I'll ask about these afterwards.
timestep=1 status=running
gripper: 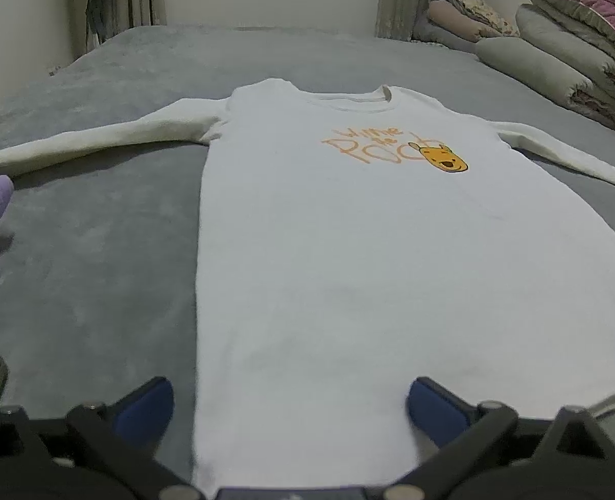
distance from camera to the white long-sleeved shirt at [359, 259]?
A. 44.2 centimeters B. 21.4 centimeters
B
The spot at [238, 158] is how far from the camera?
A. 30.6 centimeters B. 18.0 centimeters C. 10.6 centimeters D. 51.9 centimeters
A
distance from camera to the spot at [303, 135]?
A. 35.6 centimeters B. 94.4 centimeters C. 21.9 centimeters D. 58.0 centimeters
A
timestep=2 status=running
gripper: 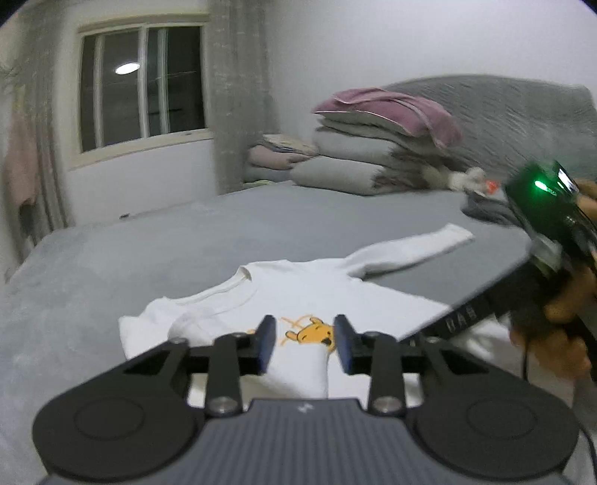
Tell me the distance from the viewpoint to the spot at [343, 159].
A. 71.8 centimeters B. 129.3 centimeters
B
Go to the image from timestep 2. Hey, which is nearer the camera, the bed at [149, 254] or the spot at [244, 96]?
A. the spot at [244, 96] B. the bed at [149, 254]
B
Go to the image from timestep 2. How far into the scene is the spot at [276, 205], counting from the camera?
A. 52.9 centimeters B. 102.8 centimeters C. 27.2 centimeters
B
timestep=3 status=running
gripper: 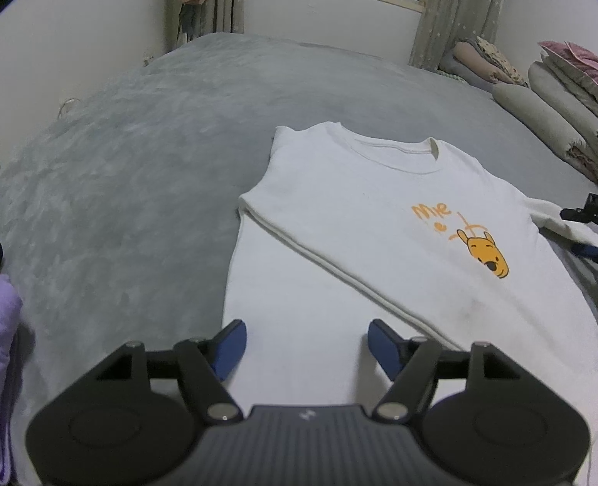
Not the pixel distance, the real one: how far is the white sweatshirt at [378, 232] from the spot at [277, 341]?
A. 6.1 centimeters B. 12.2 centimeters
B
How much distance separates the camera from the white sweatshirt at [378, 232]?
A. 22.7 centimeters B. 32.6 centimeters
A
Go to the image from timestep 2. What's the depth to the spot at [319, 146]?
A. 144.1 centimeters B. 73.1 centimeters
A
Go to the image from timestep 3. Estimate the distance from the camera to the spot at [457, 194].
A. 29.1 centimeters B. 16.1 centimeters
A
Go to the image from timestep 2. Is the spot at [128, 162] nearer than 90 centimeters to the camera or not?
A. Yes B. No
B
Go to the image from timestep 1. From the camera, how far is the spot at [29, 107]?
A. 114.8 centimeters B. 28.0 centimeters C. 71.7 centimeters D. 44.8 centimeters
D
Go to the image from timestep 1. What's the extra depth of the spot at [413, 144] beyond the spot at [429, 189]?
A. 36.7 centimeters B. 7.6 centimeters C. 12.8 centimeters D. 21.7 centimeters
B
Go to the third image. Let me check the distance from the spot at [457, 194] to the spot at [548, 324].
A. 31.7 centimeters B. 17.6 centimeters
B
